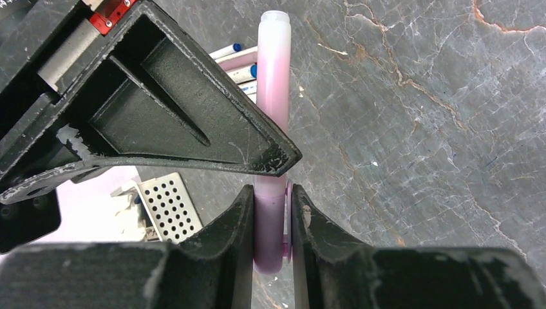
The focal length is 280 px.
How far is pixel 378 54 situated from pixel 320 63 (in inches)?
2.29

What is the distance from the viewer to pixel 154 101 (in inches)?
4.61

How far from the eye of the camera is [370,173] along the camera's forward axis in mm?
281

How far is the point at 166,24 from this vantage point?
0.099m

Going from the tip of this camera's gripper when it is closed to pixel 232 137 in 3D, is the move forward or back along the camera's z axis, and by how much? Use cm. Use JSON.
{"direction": "back", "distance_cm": 3.1}

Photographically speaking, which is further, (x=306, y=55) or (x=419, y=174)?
(x=306, y=55)

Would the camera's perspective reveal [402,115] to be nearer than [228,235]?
No

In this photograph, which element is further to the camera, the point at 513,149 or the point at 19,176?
the point at 513,149

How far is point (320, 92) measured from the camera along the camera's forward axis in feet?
0.949

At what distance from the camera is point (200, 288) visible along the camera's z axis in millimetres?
39

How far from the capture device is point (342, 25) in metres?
0.256

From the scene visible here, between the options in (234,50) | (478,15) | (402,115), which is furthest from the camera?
(234,50)

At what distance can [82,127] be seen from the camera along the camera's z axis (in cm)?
11.6

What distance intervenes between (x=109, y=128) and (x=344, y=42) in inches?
8.49

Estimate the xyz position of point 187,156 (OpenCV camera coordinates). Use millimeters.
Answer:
(-39, 1, 121)

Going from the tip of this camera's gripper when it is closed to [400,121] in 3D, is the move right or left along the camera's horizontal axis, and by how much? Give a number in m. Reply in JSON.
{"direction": "right", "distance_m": 0.112}

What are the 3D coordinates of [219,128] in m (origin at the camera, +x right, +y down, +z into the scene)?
(-0.024, -0.011, 0.118)

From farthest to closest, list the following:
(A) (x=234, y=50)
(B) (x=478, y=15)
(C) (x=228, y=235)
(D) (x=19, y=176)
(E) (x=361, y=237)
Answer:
(A) (x=234, y=50)
(E) (x=361, y=237)
(B) (x=478, y=15)
(D) (x=19, y=176)
(C) (x=228, y=235)

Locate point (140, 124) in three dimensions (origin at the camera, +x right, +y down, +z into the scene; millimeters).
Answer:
(-59, -13, 120)

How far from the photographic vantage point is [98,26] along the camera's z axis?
99mm

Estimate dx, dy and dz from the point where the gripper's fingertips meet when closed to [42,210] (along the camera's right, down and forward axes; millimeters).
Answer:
(-140, 15, 18)

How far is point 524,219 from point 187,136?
255 mm

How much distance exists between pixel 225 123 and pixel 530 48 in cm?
21.0

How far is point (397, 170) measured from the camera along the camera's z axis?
0.864 ft

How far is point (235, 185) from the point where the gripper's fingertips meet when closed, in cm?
28.0

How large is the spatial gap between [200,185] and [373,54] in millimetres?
351

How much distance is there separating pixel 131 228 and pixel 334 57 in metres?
0.470
